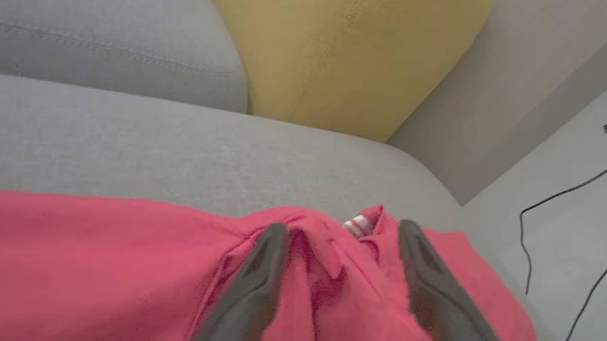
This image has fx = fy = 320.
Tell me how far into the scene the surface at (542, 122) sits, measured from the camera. Approximately 578 mm.
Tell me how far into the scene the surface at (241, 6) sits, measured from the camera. Approximately 586 mm.
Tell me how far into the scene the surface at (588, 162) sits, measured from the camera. Approximately 590 mm.
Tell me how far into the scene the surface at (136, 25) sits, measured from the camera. Approximately 429 mm.
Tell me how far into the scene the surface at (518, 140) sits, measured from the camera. Approximately 598 mm.
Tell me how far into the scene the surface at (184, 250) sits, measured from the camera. Approximately 175 mm.
